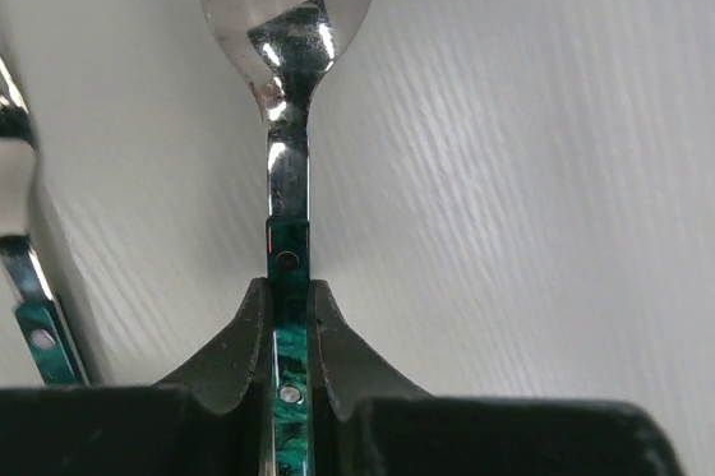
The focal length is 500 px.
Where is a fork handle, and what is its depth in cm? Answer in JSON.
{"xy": [52, 350], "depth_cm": 15.2}
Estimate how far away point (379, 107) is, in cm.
14.0
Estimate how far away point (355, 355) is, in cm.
9.1
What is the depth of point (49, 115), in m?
0.137
